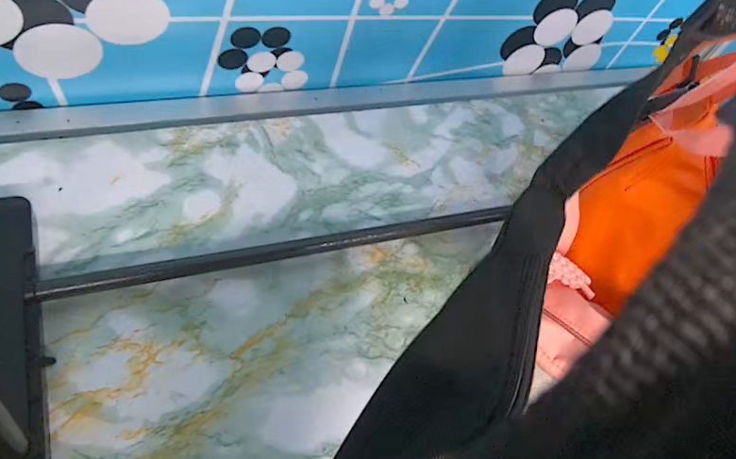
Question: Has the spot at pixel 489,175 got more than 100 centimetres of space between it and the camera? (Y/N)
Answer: N

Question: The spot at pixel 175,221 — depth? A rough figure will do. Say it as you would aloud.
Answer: Fifty-three centimetres

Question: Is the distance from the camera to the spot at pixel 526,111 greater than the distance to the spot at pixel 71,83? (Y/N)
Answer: Y

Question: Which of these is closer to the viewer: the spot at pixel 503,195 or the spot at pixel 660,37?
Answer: The spot at pixel 503,195

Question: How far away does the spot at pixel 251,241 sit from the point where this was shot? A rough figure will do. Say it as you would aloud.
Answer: Fifty-four centimetres

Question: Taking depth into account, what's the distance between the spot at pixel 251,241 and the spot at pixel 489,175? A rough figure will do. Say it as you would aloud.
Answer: Twenty-four centimetres

